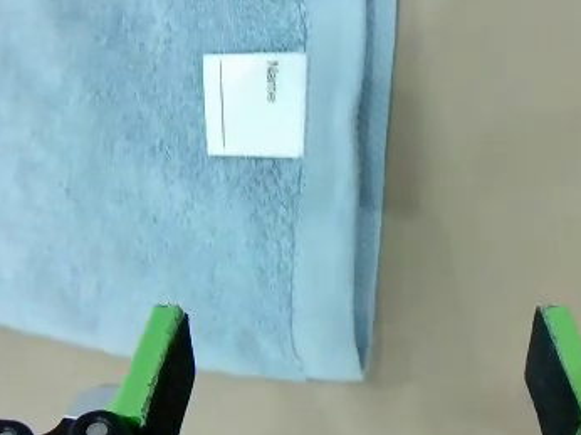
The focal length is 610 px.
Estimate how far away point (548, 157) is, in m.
0.188
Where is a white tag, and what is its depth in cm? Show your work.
Position in the image: (254, 91)
Edges: (255, 54), (255, 155)
Apparent size = 155 − 54 = 101 px
Physical size ≈ 3.3 cm
Distance = focal length × physical size ÷ apparent size = 610 × 3.3 ÷ 101 = 19.9 cm
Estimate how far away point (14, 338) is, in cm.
23.7
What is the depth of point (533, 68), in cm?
18.3
